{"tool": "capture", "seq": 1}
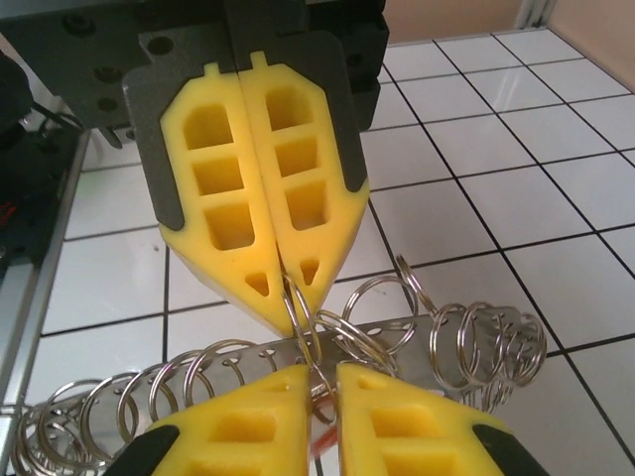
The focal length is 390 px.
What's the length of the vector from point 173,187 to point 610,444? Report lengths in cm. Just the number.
32.0
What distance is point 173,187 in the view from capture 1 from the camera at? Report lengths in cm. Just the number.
8.8
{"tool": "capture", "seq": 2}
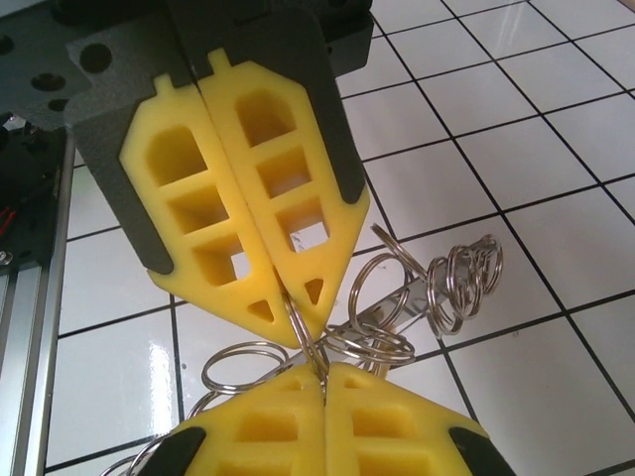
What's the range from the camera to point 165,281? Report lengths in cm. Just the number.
8.4
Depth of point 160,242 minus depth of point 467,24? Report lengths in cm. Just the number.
-42.4
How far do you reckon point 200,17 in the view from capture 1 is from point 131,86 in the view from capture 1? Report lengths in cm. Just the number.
2.7
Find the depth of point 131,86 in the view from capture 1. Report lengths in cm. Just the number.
8.8
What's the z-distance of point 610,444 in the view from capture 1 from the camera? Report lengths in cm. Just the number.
25.9
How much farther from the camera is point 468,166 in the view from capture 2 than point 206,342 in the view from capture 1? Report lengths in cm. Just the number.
7.7
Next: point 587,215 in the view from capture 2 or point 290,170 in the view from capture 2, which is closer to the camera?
point 290,170 in the view from capture 2
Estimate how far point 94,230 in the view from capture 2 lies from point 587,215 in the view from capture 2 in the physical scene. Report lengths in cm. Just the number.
45.9
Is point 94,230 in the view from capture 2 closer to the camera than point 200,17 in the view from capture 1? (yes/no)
no
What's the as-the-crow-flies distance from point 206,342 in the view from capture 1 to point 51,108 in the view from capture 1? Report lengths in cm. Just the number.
41.4
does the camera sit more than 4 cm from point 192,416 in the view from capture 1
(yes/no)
yes
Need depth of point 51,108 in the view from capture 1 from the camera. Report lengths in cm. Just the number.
50.6
